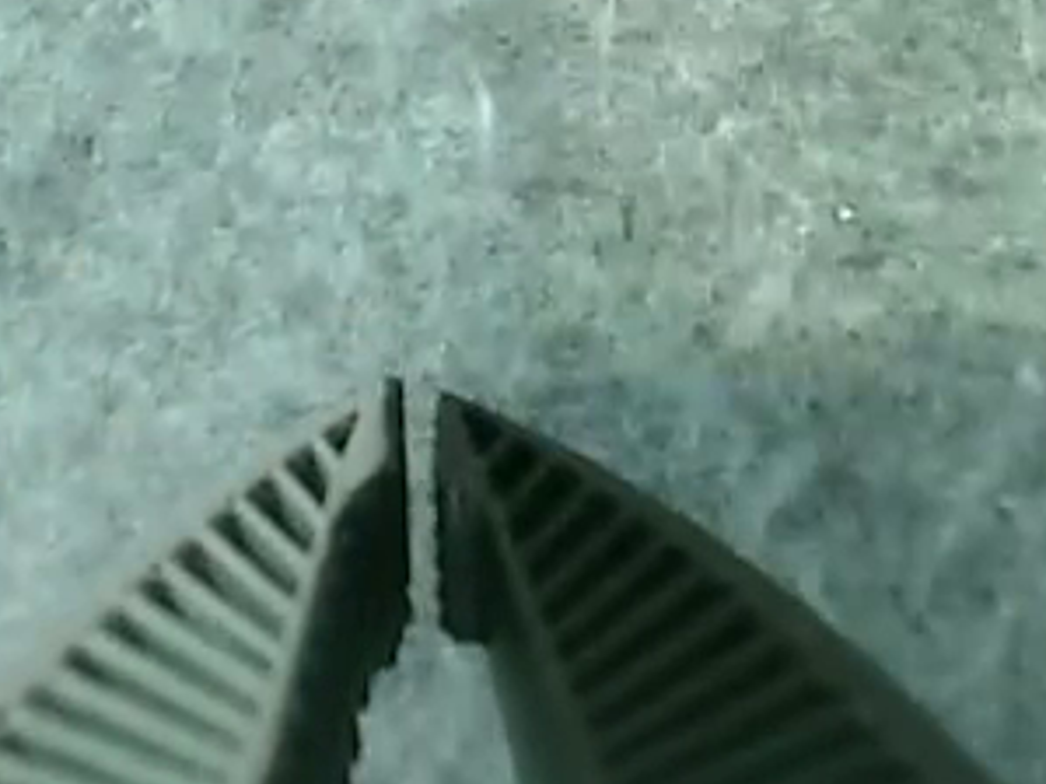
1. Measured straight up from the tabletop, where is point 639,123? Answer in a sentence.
It's 0 mm up.
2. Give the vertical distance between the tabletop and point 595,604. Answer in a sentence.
Its height is 44 mm.
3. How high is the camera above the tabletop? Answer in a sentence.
It's 153 mm up.
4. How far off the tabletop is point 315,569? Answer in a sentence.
It's 47 mm up.
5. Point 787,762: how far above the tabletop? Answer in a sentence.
It's 57 mm up.
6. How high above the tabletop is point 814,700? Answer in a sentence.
It's 53 mm up.
